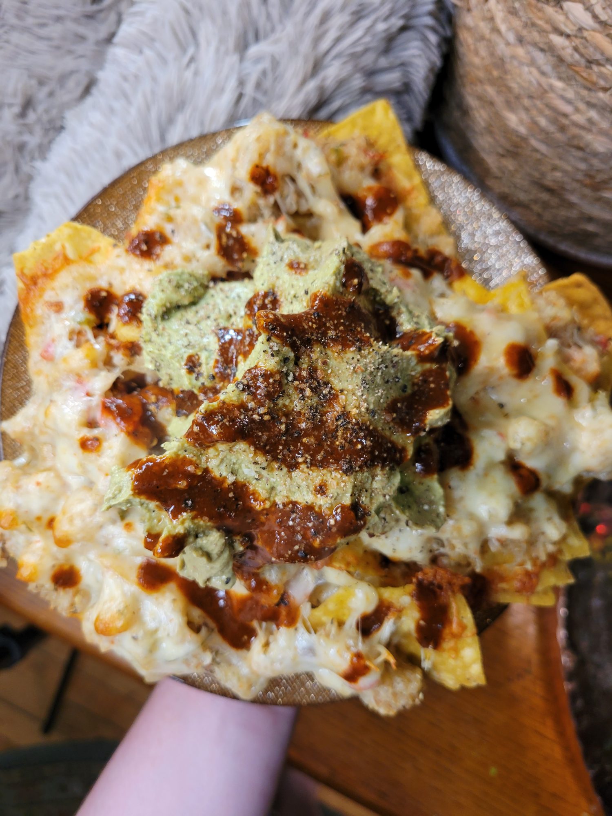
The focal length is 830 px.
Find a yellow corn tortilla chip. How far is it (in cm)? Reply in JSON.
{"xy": [401, 169], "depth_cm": 32.7}
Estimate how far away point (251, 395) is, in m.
0.242
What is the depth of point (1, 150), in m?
0.433
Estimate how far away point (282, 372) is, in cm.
24.5
